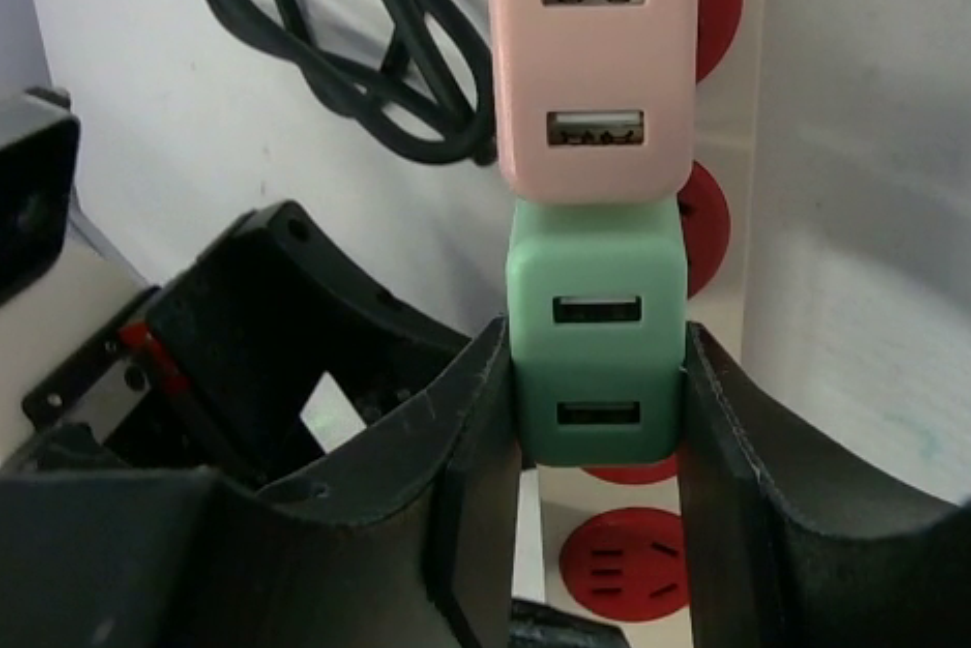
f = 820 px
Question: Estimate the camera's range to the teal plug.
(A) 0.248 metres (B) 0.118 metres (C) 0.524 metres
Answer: (B) 0.118 metres

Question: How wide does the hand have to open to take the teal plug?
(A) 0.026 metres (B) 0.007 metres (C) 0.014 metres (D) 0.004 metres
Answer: (A) 0.026 metres

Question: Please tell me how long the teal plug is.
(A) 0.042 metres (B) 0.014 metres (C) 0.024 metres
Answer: (A) 0.042 metres

